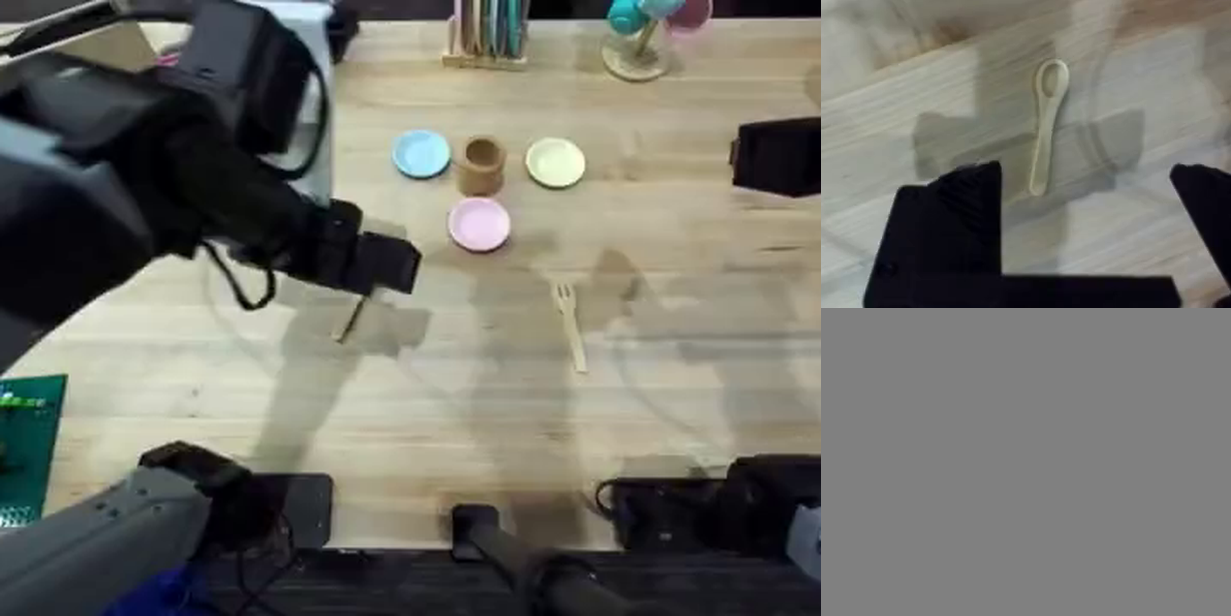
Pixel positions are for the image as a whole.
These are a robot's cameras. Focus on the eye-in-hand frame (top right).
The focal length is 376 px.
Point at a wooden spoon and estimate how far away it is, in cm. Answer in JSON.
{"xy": [1046, 124], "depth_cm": 30.3}
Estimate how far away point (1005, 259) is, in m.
0.328
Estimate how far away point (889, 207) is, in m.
0.300
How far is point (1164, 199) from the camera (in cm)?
33.8
